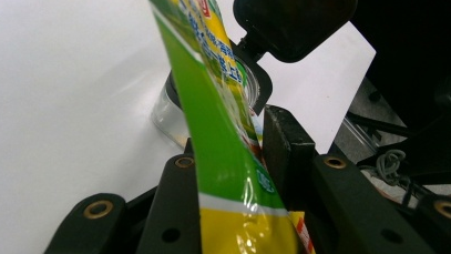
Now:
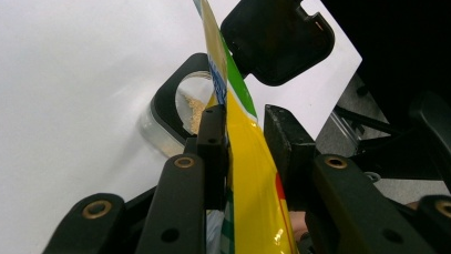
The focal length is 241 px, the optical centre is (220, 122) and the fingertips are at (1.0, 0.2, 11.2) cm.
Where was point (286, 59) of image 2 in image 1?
[305, 29]
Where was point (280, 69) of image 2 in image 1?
[299, 42]
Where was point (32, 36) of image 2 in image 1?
[46, 31]
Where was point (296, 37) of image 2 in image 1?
[314, 9]
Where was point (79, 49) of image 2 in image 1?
[91, 43]
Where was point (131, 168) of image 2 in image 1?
[146, 161]
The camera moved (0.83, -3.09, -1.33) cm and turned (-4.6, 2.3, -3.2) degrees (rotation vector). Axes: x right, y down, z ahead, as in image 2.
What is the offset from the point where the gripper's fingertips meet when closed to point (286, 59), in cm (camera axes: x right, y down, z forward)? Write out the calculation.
Same point in image 1: (305, 29)
Lens distortion: small
With the camera's turn undone = (305, 29) rotated by (4.6, -2.3, 3.2) degrees = (303, 12)
Disparity in y = 12 - 59 = -47 px
Pixels from centre = 12 - 122 = -110 px
Depth = (focal length * move down - pixels from centre * move ahead) / disparity = (241 * (-3.09) - (-110) * (-1.33)) / (-47) = (-744.69 - 146.3) / (-47) = -890.99 / (-47) = 19.0 cm
Right of the camera = (x - centre x) * depth / focal length = (286 - 220) * 19.0 / 241 = 5.2 cm
Down from the camera = (y - centre y) * depth / focal length = (59 - 122) * 19.0 / 241 = -5.0 cm
From the fingertips = (right, down, depth) - fingertips = (5.2, -5.0, 19.0) - (1.0, 0.2, 11.2) = (4.2, -5.2, 7.8) cm
If I closed now, would that point be between the fingertips? no
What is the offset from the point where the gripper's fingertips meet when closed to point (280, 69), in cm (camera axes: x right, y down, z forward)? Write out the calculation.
Same point in image 1: (299, 42)
Lens distortion: small
With the camera's turn undone = (299, 42) rotated by (4.6, -2.3, 3.2) degrees = (296, 25)
Disparity in y = 25 - 69 = -44 px
Pixels from centre = 25 - 122 = -97 px
Depth = (focal length * move down - pixels from centre * move ahead) / disparity = (241 * (-3.09) - (-97) * (-1.33)) / (-44) = (-744.69 - 129.01) / (-44) = -873.7 / (-44) = 19.9 cm
Right of the camera = (x - centre x) * depth / focal length = (280 - 220) * 19.9 / 241 = 5.0 cm
Down from the camera = (y - centre y) * depth / focal length = (69 - 122) * 19.9 / 241 = -4.4 cm
From the fingertips = (right, down, depth) - fingertips = (5.0, -4.4, 19.9) - (1.0, 0.2, 11.2) = (4.0, -4.6, 8.7) cm
If I closed now, would that point be between the fingertips? no
